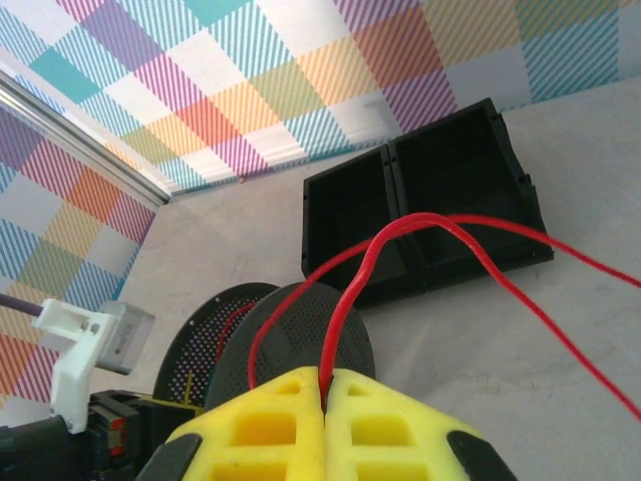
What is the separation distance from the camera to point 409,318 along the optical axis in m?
0.431

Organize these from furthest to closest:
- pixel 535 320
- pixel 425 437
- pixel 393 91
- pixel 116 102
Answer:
pixel 116 102, pixel 393 91, pixel 535 320, pixel 425 437

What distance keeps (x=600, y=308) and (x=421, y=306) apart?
160 mm

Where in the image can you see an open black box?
[442, 200]

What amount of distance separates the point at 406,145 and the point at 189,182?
551 mm

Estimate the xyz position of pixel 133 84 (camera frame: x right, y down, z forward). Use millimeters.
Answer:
(-305, -254, 636)

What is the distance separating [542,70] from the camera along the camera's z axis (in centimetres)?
46.9

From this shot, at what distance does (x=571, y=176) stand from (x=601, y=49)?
15.0cm

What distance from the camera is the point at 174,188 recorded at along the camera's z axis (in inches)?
35.07

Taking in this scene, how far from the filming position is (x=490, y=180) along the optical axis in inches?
18.18

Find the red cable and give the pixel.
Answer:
(334, 339)

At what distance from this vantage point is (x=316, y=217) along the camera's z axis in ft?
1.645

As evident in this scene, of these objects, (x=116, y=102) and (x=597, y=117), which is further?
(x=116, y=102)

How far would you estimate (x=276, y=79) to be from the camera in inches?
22.30

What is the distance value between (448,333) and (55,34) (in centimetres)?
68.6

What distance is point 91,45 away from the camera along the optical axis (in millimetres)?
583

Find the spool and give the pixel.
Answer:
(301, 320)

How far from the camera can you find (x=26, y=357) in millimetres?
686

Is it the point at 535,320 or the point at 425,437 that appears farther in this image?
the point at 535,320

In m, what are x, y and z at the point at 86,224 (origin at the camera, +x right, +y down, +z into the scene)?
(-0.478, -0.033, 0.795)
